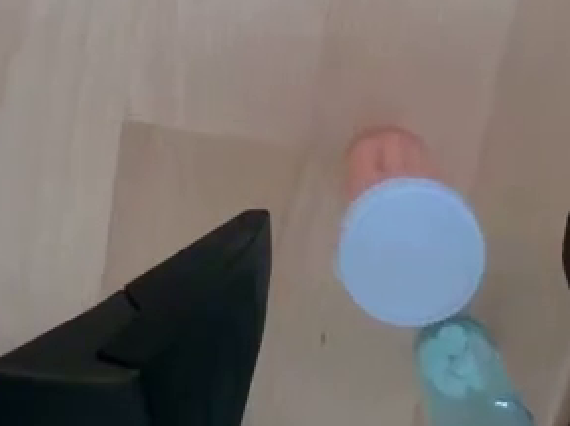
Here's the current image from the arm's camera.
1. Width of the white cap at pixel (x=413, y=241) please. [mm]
25
